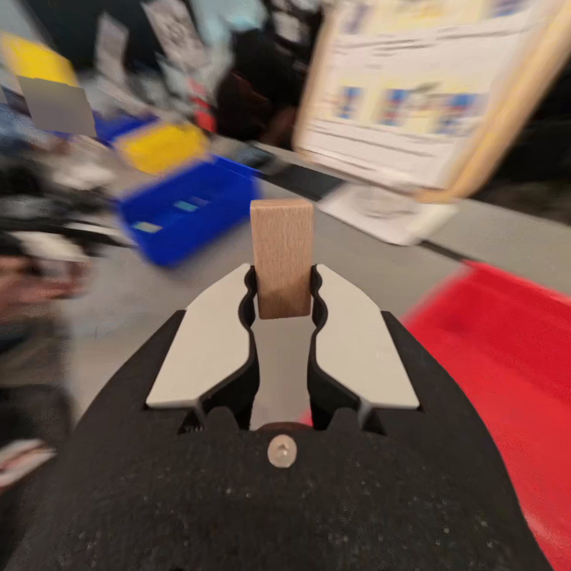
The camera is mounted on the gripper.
closer one? pixel [74, 355] / pixel [55, 181]
Return JSON.
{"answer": "pixel [74, 355]"}
How far is pixel [7, 305] from where the picture was taken (inches)? Return JSON.
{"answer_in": 12.9}
Depth estimate for pixel [401, 49], please. (in inches) Return JSON.
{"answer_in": 12.9}
Pixel [107, 286] is how far from the camera (inches)? Return JSON.
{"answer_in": 20.1}
If I'm looking through this camera, how far away is pixel [375, 128] (inches)? Return JSON.
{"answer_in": 14.5}
